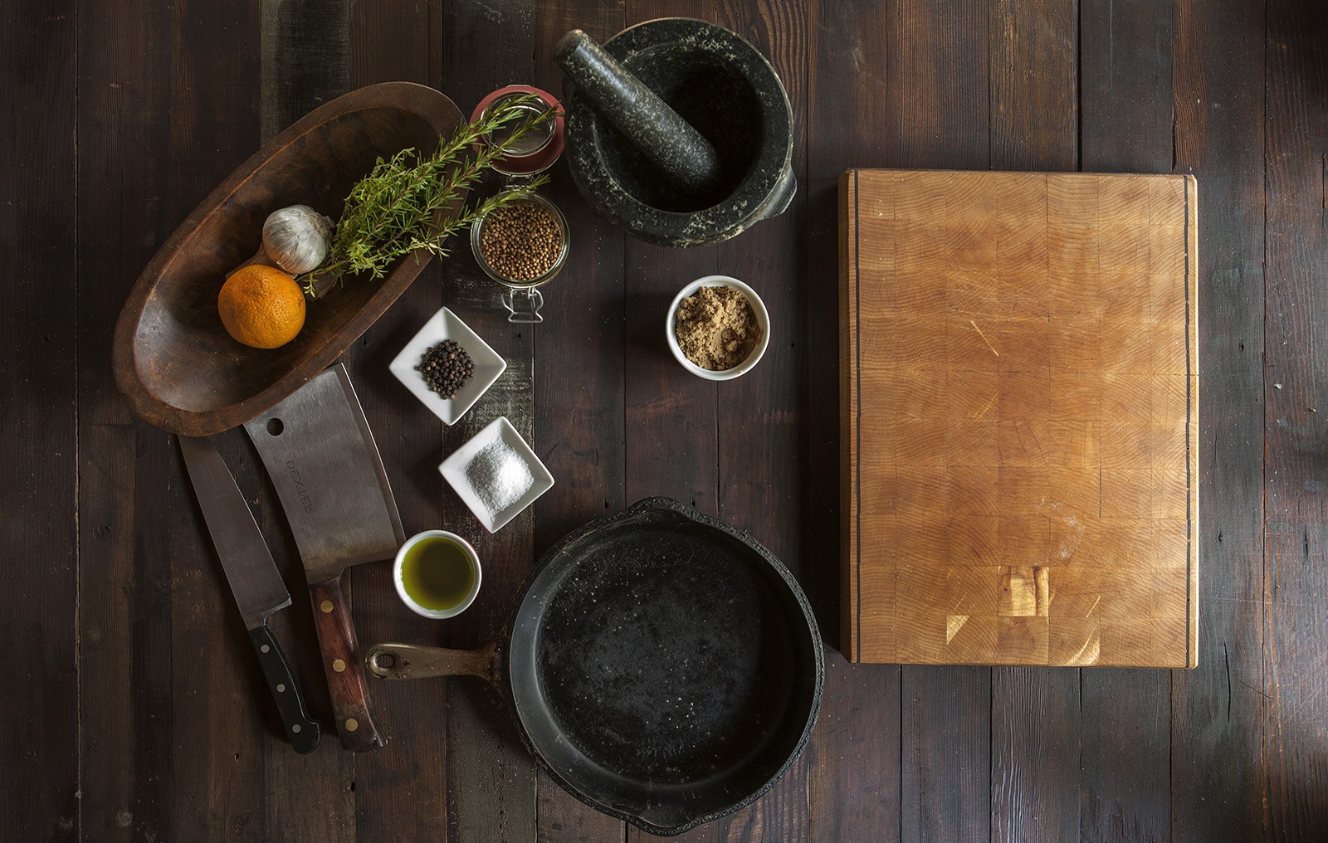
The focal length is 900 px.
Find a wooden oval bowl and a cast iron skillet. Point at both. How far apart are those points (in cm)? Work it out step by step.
Wooden oval bowl: pixel (229, 234), depth ≈ 73.7 cm
Cast iron skillet: pixel (652, 665), depth ≈ 78.5 cm
Difference across the image ≈ 50.3 cm
Depth difference = 78.5 - 73.7 = 4.8 cm
Straight-line distance = sqrt(difference across the image^2 + depth difference^2) = sqrt(50.3^2 + 4.8^2) = 50.5 cm
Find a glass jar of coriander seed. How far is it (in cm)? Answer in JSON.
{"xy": [531, 218], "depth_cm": 76.3}
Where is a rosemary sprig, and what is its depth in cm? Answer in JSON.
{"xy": [418, 201], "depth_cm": 72.1}
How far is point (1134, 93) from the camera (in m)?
0.807
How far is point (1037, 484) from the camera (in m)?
0.768
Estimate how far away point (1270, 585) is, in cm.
80.6
